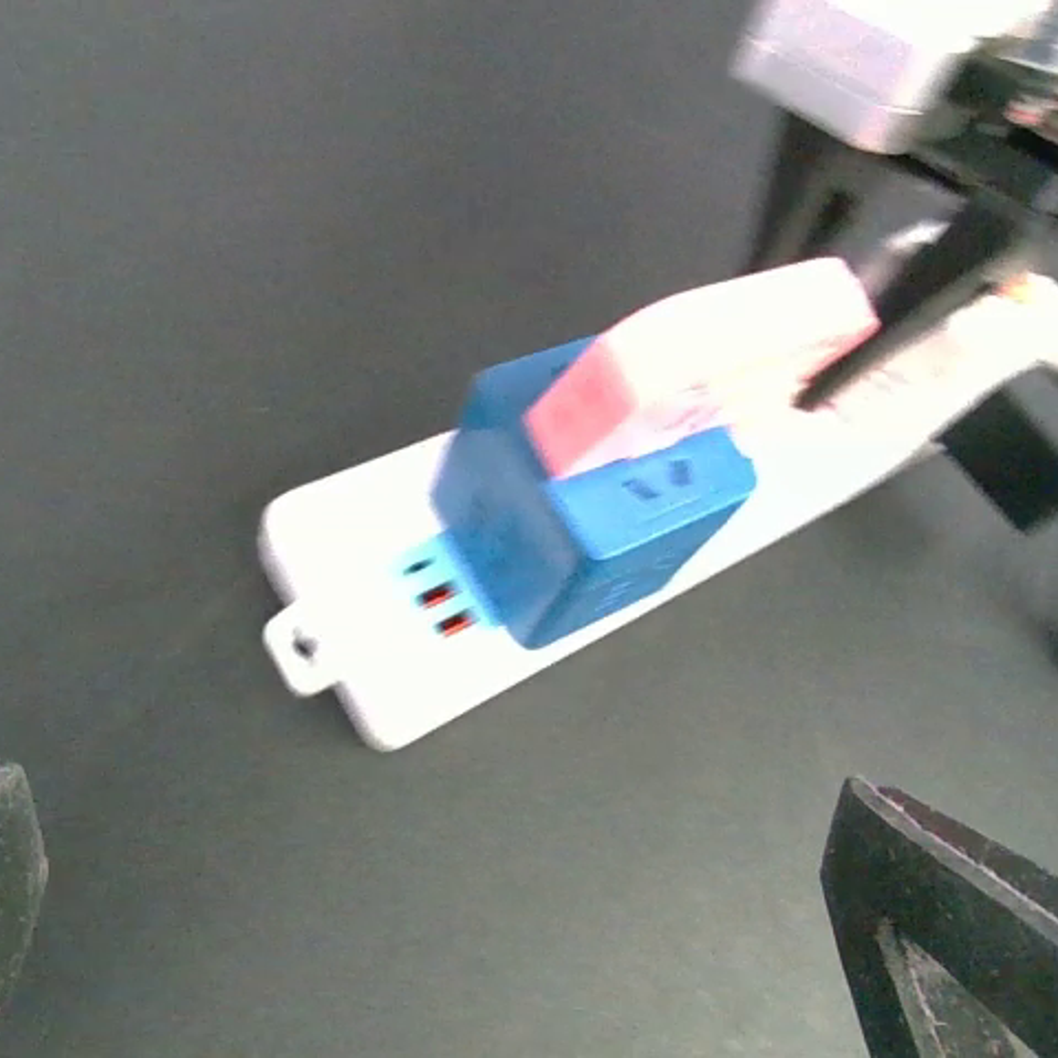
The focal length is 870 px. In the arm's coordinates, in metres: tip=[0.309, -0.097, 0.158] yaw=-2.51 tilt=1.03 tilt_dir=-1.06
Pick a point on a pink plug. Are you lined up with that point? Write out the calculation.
Pink plug: pixel (695, 358)
Spot straight below the gripper: (324, 982)
Offset right in the picture: about 0.054 m
Offset up in the picture: about 0.097 m
Picture right, in the arm's axes = (cos(yaw), sin(yaw)) = (cos(-2.51), sin(-2.51)) = (-0.807, -0.590)
Picture up, in the arm's axes = (-sin(yaw), cos(yaw)) = (0.590, -0.807)
Move = offset right * picture right + offset up * picture up = 0.054 * (-0.807, -0.590) + 0.097 * (0.590, -0.807) = (0.014, -0.110) m
Target = tip + move = (0.309, -0.097) + (0.014, -0.110) = (0.323, -0.207) m
Length of the move = sqrt(0.014^2 + (-0.110)^2) = 0.111 m
Lined up (within 0.02 m)? 0.111 >= 0.02, so no
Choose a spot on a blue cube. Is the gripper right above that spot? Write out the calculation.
Blue cube: pixel (563, 552)
Spot straight below the gripper: (324, 982)
Offset right in the picture: about 0.043 m
Offset up in the picture: about 0.085 m
Picture right, in the arm's axes = (cos(yaw), sin(yaw)) = (cos(-2.51), sin(-2.51)) = (-0.807, -0.590)
Picture up, in the arm's axes = (-sin(yaw), cos(yaw)) = (0.590, -0.807)
Move = offset right * picture right + offset up * picture up = 0.043 * (-0.807, -0.590) + 0.085 * (0.590, -0.807) = (0.015, -0.094) m
Target = tip + move = (0.309, -0.097) + (0.015, -0.094) = (0.324, -0.191) m
Length of the move = sqrt(0.015^2 + (-0.094)^2) = 0.095 m
Lined up (within 0.02 m)? 0.095 >= 0.02, so no
